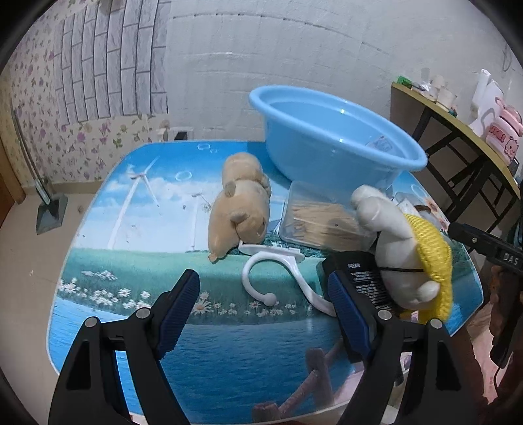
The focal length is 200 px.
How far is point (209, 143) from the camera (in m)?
0.304
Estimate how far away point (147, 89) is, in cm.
56.2
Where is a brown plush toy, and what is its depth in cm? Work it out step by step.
Pixel: (240, 208)
Opposite edges: (212, 205), (269, 212)
Apparent size = √((269 - 212)² + (212 - 205)²) = 57 px
True size ≈ 4.6 cm
Distance from the camera = focal length × true size / apparent size = 200 × 4.6 / 57 = 16.1 cm
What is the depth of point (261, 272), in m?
0.164
